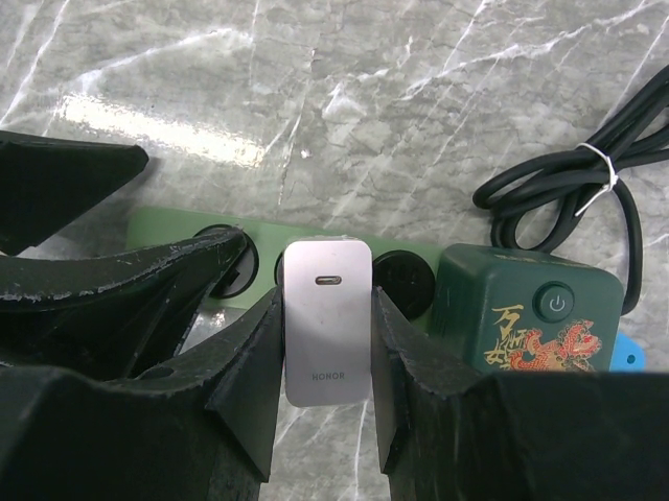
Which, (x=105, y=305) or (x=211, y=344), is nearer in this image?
(x=211, y=344)

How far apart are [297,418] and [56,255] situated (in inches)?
6.49

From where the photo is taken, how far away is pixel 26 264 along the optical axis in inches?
4.23

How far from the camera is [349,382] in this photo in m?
0.130

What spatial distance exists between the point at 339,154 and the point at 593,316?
0.501 ft

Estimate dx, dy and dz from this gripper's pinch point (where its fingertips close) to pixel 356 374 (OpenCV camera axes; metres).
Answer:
(0.010, 0.021, -0.020)

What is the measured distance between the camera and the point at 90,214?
22.4cm

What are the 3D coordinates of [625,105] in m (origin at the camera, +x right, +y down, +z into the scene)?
(0.165, -0.083, 0.236)

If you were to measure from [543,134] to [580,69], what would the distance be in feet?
0.156

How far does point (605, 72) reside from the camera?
0.258m

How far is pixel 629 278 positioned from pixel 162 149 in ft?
0.979

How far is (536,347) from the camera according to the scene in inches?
5.86

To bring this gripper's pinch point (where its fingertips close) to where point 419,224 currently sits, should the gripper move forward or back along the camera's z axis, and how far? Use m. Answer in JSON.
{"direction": "forward", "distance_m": 0.100}

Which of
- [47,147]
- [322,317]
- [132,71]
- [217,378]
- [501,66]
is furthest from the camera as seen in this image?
[501,66]

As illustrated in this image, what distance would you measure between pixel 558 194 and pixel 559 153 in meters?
0.024

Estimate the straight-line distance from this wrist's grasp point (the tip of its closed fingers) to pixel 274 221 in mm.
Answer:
100

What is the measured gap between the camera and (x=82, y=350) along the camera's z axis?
0.136 m

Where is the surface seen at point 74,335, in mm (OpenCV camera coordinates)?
(-86, 28, 130)

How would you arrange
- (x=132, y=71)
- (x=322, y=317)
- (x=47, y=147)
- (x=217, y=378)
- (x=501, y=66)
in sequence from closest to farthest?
(x=217, y=378)
(x=322, y=317)
(x=47, y=147)
(x=132, y=71)
(x=501, y=66)

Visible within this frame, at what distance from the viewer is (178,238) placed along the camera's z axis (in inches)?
7.87

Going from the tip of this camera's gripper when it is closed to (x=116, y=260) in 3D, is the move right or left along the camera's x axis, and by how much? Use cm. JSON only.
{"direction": "left", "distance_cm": 6.9}

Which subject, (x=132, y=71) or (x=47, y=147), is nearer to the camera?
(x=47, y=147)

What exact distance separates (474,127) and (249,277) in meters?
0.160

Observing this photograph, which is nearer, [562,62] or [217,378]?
[217,378]

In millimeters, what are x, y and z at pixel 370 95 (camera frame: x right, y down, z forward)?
(17, -89, 239)

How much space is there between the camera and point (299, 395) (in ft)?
0.425

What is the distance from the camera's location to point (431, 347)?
0.092m
